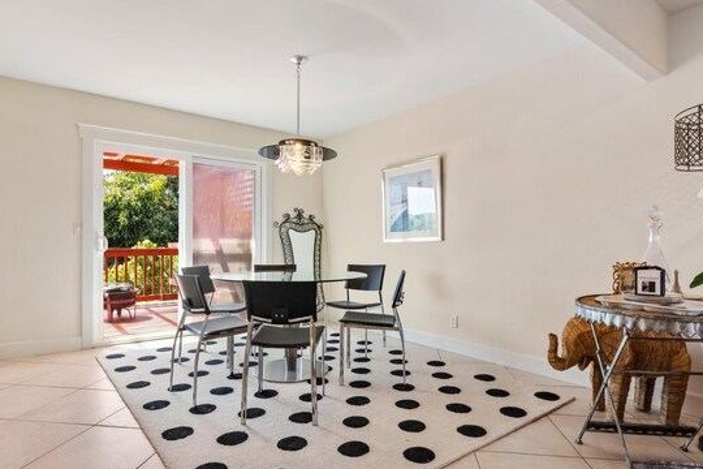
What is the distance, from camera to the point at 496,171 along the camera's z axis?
340 centimetres

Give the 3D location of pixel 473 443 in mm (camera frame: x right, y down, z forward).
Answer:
(604, 1038, 2028)

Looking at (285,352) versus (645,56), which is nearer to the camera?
(645,56)

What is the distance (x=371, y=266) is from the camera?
3844 mm

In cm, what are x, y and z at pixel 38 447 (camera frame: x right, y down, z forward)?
(-155, 105, 198)

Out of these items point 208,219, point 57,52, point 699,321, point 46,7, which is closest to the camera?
point 699,321

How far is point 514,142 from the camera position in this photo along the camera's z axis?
10.8 feet

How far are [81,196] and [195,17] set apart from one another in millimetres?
2237

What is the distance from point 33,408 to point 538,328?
3.44m

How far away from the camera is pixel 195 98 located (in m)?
3.89

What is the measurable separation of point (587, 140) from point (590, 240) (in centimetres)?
70

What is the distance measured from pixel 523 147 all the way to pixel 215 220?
3.31m

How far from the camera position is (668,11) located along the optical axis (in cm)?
250

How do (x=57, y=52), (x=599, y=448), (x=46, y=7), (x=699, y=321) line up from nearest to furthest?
(x=699, y=321) < (x=599, y=448) < (x=46, y=7) < (x=57, y=52)

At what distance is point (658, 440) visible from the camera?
2079 mm

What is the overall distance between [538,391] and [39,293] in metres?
4.14

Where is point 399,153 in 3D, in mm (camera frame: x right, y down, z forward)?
(498, -858, 4281)

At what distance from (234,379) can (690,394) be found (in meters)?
2.89

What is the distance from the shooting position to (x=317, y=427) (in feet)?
7.16

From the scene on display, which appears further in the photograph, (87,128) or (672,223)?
(87,128)

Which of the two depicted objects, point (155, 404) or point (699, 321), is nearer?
point (699, 321)

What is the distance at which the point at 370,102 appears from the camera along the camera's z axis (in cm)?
402

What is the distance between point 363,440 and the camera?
2.05 metres
